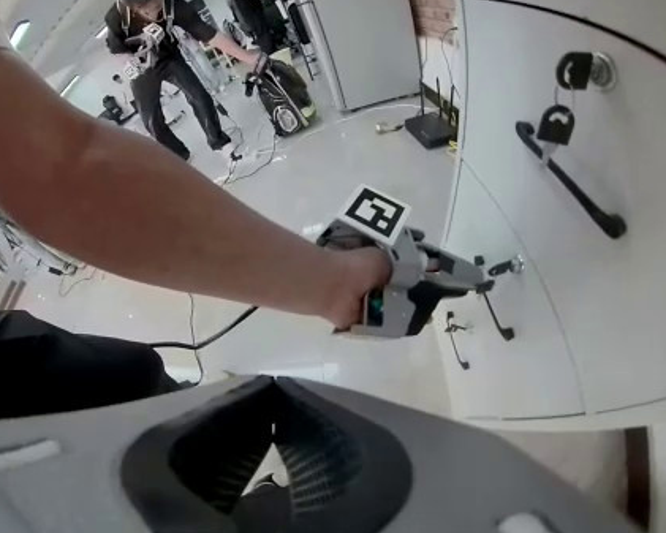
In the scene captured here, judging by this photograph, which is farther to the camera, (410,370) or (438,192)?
(438,192)

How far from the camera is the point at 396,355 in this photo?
0.667 m

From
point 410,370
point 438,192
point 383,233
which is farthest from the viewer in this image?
point 438,192

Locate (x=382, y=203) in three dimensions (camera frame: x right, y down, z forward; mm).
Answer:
(53, -65, 251)

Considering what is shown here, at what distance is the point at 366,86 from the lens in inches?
48.24

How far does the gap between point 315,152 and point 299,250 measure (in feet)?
3.849

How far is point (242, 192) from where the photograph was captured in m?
1.165

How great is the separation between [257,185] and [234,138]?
0.708 meters

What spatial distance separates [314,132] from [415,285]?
1.355 m

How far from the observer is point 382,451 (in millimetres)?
57

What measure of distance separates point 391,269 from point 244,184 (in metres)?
1.195

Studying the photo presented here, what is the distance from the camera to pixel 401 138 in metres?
1.127

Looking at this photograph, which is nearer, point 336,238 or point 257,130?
point 336,238

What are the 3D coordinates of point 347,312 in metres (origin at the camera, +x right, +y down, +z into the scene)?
(0.014, 0.044, 0.235)

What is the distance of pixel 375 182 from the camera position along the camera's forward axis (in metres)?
1.008

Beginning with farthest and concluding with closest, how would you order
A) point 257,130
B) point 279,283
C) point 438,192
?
point 257,130 > point 438,192 > point 279,283

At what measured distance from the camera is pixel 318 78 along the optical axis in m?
1.784

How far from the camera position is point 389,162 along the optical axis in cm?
105.4

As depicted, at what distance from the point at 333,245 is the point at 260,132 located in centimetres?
159.4

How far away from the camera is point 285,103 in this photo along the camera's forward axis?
1.234m

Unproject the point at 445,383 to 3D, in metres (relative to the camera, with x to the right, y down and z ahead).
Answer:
(0.310, 0.309, 0.610)

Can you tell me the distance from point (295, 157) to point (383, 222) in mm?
1153

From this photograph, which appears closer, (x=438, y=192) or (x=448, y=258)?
(x=448, y=258)
